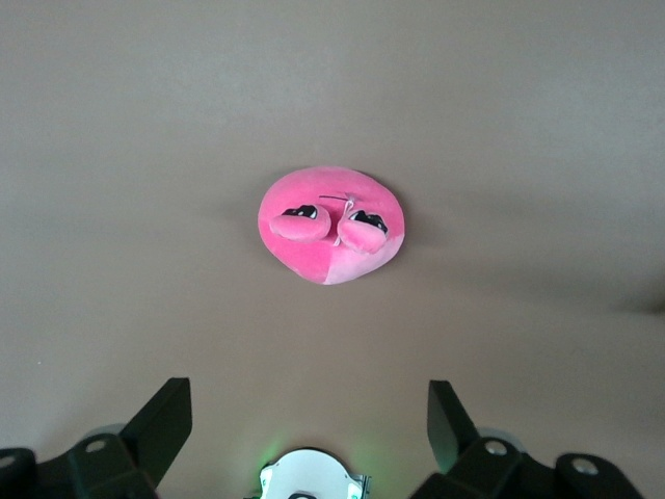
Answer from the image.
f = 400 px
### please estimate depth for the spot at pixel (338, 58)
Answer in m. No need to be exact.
Maybe 0.52m.

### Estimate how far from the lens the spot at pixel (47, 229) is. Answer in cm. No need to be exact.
The depth is 64cm.

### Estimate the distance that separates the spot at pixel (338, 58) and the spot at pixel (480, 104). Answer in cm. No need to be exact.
Best guess: 19cm.

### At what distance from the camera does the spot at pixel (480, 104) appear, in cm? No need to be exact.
Somewhere near 52cm.

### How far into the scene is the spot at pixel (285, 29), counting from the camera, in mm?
The depth is 518mm.

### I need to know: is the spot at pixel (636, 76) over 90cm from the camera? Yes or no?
No.

